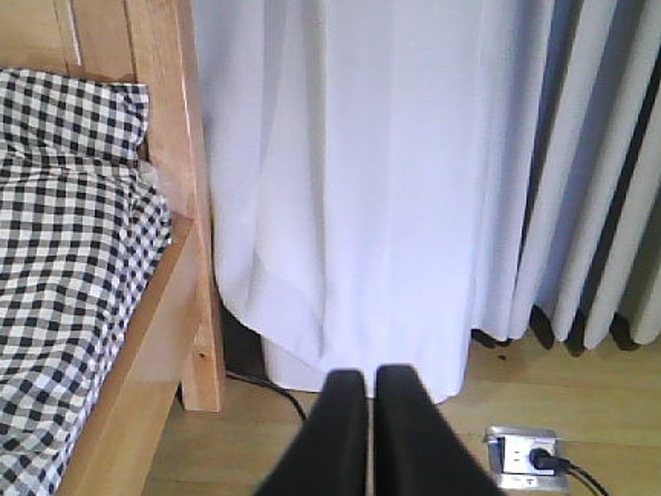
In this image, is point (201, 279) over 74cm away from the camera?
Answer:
Yes.
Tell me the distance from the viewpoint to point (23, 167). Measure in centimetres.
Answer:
About 89.3cm.
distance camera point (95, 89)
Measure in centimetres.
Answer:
About 97.2cm.
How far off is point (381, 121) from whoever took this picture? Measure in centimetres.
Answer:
About 106.7cm.
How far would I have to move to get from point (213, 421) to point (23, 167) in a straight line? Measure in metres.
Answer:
About 0.604m.
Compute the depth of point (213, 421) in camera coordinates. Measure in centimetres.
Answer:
About 132.7cm.
